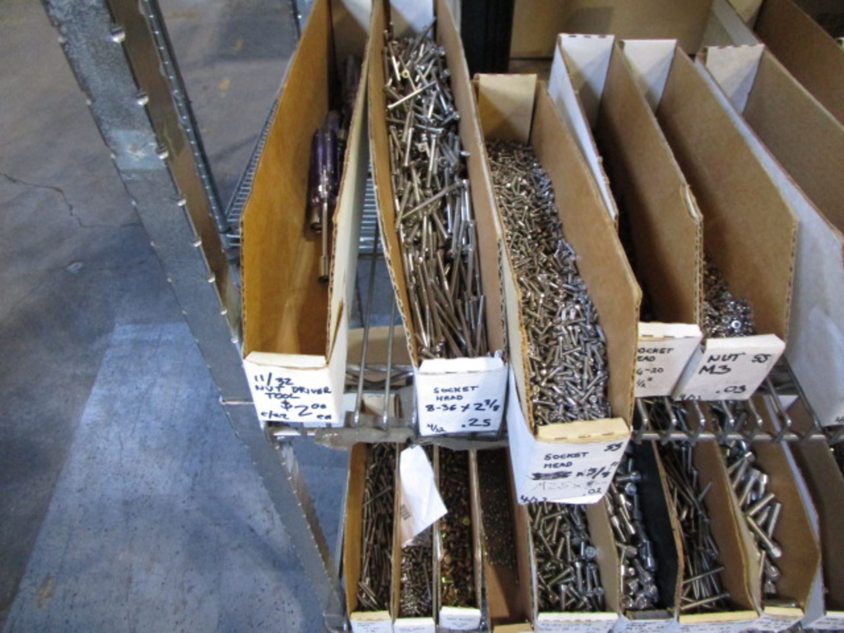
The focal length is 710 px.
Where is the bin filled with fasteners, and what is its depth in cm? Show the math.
Position in the image: (558, 298)
Edges: (527, 75), (585, 500)
Apparent span = sqrt((585 - 527)**2 + (500 - 75)**2) = 429 px
Physical span ~ 36.7 cm
Distance from the camera = focal length * physical span / apparent span = 710 * 36.7 / 429 = 60.7 cm
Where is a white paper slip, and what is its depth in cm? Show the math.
Position in the image: (563, 457)
Edges: (511, 452), (617, 463)
Apparent span = sqrt((617 - 511)**2 + (463 - 452)**2) = 107 px
Physical span ~ 7.6 cm
Distance from the camera = focal length * physical span / apparent span = 710 * 7.6 / 107 = 50.4 cm
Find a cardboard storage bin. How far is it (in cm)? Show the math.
Position in the image: (606, 285)
Edges: (532, 75), (582, 500)
Apparent span = sqrt((582 - 532)**2 + (500 - 75)**2) = 428 px
Physical span ~ 33.0 cm
Distance from the camera = focal length * physical span / apparent span = 710 * 33.0 / 428 = 54.7 cm
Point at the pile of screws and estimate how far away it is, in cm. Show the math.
Position in the image: (434, 200)
Edges: (411, 38), (454, 357)
Apparent span = sqrt((454 - 411)**2 + (357 - 38)**2) = 322 px
Physical span ~ 35.4 cm
Distance from the camera = focal length * physical span / apparent span = 710 * 35.4 / 322 = 78.1 cm
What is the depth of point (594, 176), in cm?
65.6
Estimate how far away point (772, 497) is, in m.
0.831
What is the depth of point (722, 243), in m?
0.683
